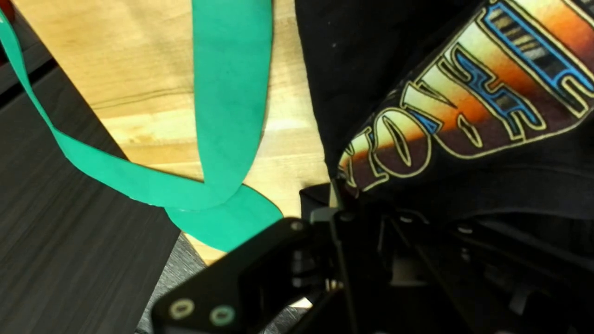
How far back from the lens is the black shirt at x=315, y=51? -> 7.6 in
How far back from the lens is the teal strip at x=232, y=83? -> 9.0 in
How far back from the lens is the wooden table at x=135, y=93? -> 10.1 in
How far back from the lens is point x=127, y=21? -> 8.5 in
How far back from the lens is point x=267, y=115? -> 9.8 in
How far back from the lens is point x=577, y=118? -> 4.4 in
